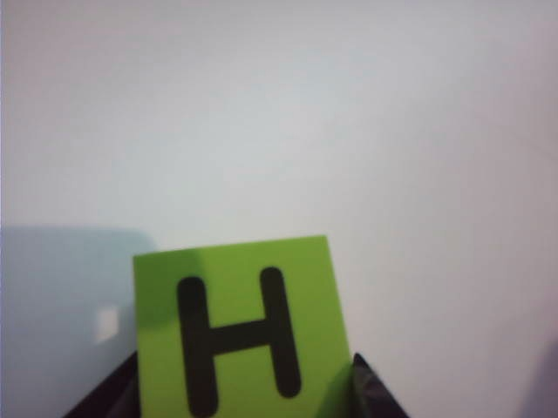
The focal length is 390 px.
Operator: Would you say the lime green letter block seen at x=241, y=330 sits under 6 centimetres away from the camera? (yes/no)
Robot: no
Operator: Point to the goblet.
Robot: not found
Operator: So how far is the spot at pixel x=278, y=72 from the spot at pixel x=326, y=198, in cm?
Robot: 6.1 centimetres
Operator: Is the spot at pixel x=482, y=224 or is the spot at pixel x=243, y=204 the farther one from the camera?
Robot: the spot at pixel x=482, y=224
